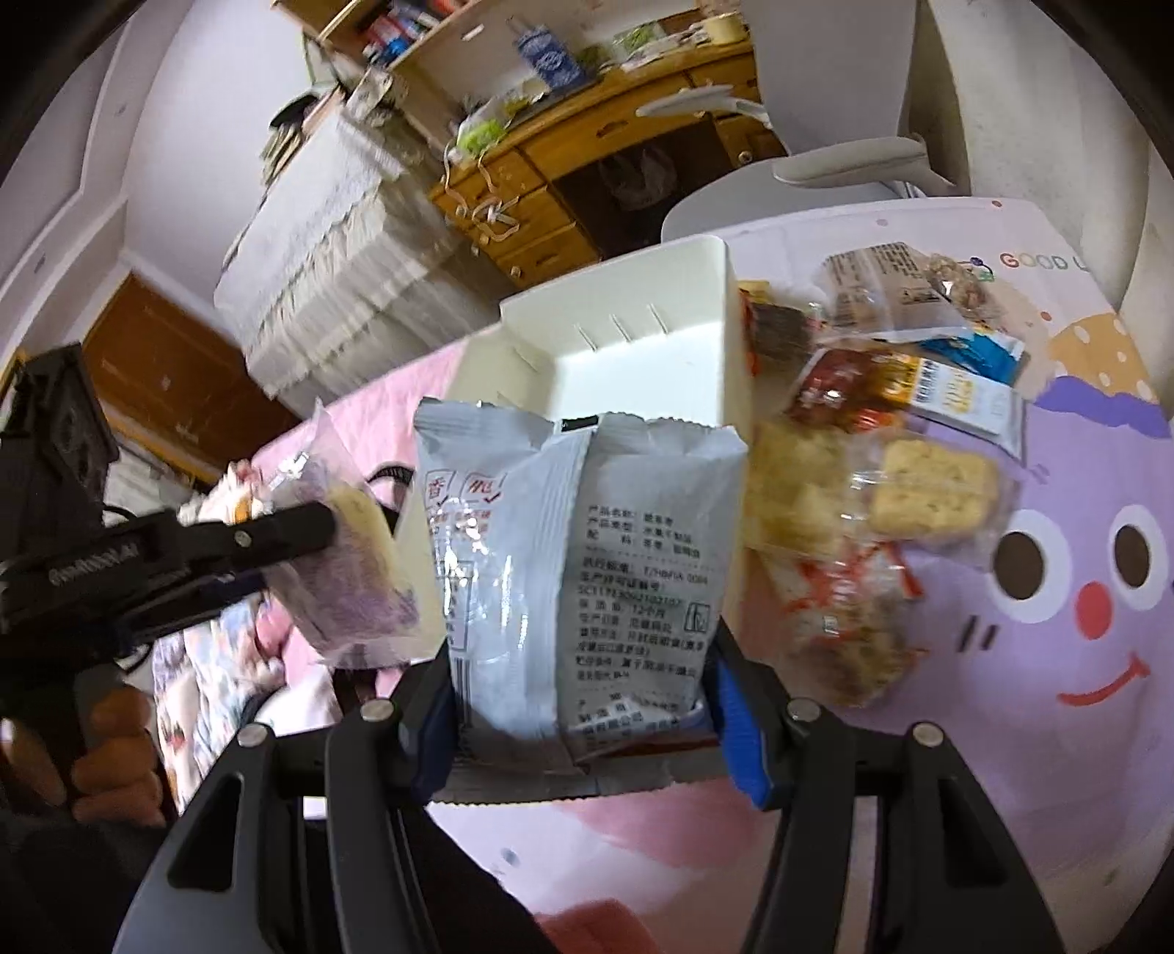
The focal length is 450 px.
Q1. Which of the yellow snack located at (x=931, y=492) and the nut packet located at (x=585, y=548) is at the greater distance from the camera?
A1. yellow snack

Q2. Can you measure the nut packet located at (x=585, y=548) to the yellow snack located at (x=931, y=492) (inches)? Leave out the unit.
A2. 8.1

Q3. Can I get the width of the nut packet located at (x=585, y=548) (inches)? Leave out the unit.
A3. 2.5

